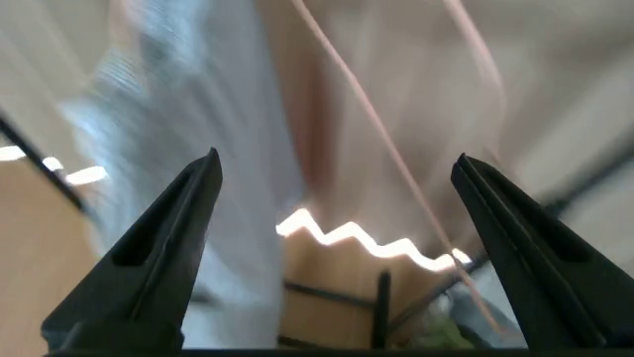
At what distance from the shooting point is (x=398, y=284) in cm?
106.0

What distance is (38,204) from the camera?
1027 millimetres

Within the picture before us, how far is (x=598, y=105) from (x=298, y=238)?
2.754ft

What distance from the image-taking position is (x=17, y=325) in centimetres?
86.0

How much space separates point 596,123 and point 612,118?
21mm

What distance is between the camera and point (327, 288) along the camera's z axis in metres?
1.013

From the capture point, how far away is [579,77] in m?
0.478

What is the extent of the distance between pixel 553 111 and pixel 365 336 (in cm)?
76.2

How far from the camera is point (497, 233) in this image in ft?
0.398

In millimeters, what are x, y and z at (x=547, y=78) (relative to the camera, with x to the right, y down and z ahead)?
(350, -152, 484)

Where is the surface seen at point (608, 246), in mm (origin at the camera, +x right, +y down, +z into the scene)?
(776, 178, 847)

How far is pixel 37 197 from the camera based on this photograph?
1035 mm

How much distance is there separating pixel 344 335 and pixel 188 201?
3.157 ft

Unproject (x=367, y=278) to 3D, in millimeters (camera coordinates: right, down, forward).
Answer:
(164, 320, 1044)

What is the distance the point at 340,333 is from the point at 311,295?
0.456 feet

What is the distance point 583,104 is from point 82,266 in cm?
126.8

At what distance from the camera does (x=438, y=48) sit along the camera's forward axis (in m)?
0.464

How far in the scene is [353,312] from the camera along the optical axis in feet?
3.240
